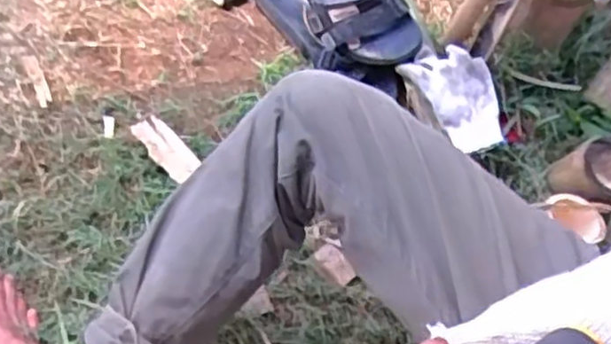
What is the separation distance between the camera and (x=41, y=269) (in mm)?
828

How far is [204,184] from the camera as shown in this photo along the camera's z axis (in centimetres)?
69.0

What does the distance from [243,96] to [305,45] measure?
122 millimetres

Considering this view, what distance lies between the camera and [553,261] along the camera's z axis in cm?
60.7

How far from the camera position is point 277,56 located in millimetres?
997

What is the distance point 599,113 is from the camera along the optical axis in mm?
1056

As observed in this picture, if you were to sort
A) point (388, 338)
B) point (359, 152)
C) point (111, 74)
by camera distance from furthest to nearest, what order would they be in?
point (111, 74)
point (388, 338)
point (359, 152)

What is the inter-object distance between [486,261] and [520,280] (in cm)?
3.0

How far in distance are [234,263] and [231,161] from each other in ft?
0.315

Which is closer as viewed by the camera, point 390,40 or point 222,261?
point 222,261

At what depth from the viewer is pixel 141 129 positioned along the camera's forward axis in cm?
88.7

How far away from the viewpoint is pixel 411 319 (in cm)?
59.6

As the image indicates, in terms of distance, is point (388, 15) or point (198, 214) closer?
point (198, 214)

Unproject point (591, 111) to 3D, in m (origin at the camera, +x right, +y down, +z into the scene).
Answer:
(0.413, -0.090, 1.054)

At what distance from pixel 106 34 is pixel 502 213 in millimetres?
626

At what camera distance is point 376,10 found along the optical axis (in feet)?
3.218

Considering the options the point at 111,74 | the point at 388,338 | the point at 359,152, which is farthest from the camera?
the point at 111,74

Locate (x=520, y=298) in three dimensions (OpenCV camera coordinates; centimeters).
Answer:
(11.7, 6.8, 40.4)

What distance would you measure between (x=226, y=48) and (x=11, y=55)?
0.300 metres

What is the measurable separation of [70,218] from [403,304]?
1.449 ft

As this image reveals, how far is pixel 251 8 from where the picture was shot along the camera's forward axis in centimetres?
105.5

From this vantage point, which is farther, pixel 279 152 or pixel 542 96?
pixel 542 96

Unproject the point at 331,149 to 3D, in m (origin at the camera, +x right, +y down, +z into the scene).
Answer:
(0.022, -0.021, 0.626)
